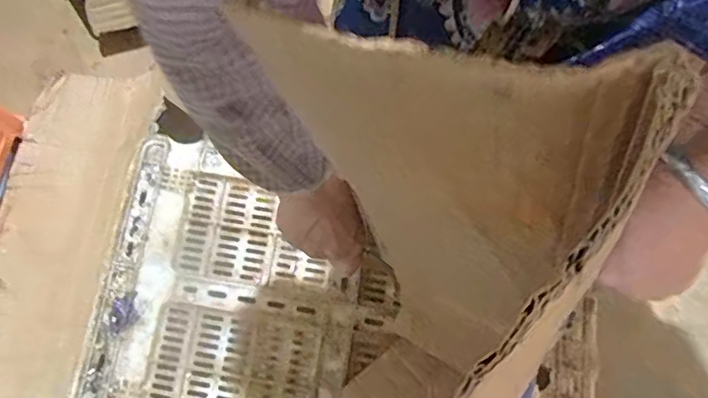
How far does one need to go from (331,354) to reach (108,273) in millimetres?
281

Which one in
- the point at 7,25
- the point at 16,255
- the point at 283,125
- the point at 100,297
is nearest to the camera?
the point at 283,125

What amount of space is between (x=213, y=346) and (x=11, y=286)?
0.555m

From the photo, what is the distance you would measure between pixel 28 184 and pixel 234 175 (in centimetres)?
57.5

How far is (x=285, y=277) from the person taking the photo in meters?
0.664

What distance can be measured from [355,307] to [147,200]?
0.287 m

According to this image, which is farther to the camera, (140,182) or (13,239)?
(13,239)

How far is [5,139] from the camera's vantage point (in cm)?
98.3

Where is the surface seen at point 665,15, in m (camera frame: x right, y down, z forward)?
(0.238, -0.142, 0.477)

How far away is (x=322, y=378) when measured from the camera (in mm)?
630

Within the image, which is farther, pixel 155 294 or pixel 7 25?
pixel 7 25

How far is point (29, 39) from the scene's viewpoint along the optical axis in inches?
47.85

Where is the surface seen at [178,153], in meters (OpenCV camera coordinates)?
(-0.224, -0.058, 0.689)

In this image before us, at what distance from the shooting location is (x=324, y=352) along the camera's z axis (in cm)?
64.0

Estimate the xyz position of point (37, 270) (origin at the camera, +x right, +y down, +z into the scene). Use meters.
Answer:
(-0.584, 0.132, 0.956)

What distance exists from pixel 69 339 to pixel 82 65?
1.825 ft

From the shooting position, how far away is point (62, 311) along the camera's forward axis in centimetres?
91.9

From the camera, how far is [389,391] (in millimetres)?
631

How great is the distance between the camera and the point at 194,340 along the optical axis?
2.074 feet

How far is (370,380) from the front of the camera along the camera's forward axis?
0.633 m

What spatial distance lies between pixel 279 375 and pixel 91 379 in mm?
215

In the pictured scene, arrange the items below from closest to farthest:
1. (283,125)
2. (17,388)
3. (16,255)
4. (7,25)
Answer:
1. (283,125)
2. (17,388)
3. (16,255)
4. (7,25)

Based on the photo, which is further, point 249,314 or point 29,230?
point 29,230
